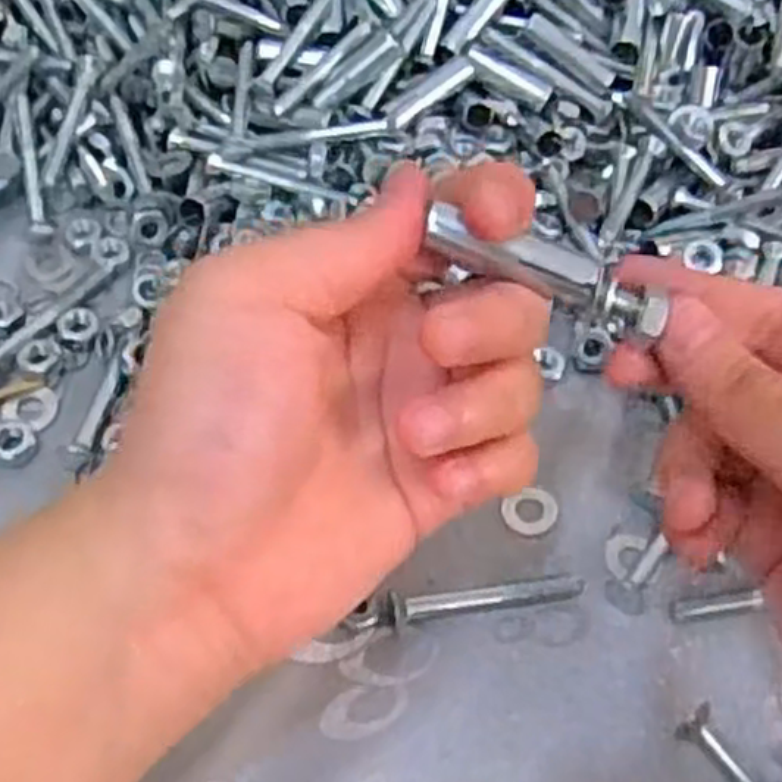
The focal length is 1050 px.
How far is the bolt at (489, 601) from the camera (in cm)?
29.1
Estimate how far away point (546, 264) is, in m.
0.222
